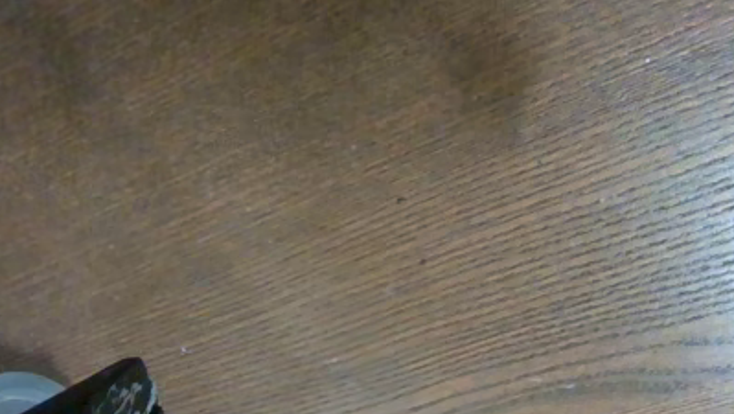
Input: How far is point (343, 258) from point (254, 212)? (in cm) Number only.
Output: 2.7
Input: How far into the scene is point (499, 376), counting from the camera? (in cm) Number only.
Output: 17.3
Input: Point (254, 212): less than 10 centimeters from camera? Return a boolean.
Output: false
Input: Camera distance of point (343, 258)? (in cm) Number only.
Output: 16.6
